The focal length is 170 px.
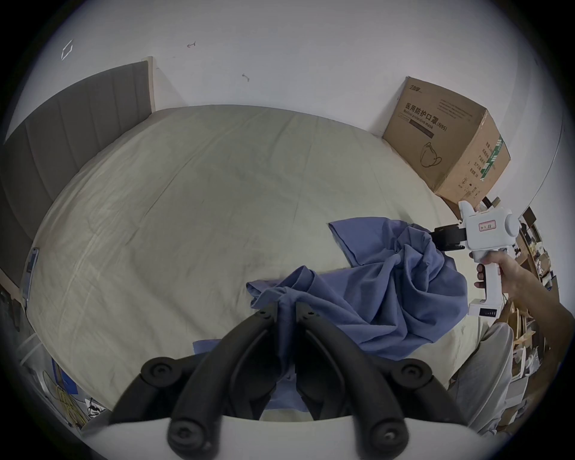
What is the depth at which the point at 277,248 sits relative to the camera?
9.68 inches

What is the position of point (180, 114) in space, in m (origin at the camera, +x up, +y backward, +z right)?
(0.567, -0.592, -0.521)

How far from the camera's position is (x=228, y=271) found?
0.210 m

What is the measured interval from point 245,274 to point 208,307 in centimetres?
6.3

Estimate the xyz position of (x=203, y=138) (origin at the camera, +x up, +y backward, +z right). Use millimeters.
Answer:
(277, -425, -254)

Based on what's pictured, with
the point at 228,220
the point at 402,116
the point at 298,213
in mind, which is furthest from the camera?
the point at 402,116

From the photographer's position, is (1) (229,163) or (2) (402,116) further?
(2) (402,116)

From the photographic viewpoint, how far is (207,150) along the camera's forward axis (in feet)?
1.259

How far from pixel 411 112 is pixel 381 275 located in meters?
1.040

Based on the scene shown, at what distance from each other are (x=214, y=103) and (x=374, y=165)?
0.915 metres

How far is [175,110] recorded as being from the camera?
650mm

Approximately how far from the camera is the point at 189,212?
0.253 meters

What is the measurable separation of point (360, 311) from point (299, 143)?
49.6cm

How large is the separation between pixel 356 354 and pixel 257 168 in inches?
14.69

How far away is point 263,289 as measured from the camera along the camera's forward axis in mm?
196

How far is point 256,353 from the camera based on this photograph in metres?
0.063

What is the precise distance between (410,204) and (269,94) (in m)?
0.886

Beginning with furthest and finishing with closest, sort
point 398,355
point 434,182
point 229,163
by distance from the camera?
point 434,182, point 229,163, point 398,355

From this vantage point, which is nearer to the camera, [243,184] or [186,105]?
[243,184]

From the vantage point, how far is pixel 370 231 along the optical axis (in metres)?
0.304

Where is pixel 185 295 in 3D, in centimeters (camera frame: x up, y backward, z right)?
(-8.0, -17.6, -12.6)

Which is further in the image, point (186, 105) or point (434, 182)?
point (186, 105)

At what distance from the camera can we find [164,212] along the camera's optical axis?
0.243m
